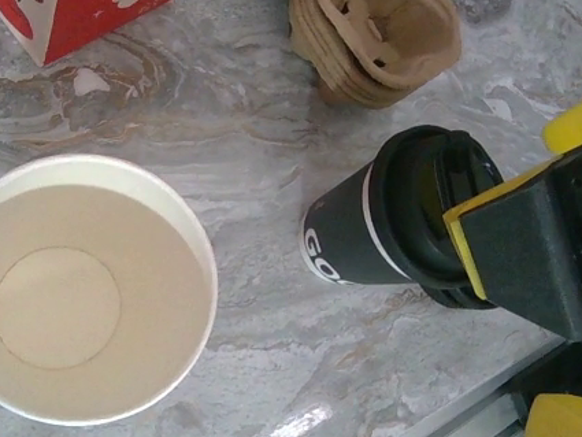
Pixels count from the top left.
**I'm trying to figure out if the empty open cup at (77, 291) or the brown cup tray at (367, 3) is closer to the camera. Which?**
empty open cup

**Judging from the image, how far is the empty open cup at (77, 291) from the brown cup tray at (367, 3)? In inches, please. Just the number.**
11.6

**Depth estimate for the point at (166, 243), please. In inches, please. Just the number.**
8.4

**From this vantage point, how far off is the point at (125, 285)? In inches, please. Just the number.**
10.5

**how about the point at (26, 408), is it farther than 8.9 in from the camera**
no

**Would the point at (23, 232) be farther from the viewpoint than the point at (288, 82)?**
no

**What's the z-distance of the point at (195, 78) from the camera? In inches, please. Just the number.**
14.4

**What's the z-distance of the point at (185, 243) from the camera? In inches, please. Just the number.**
7.9

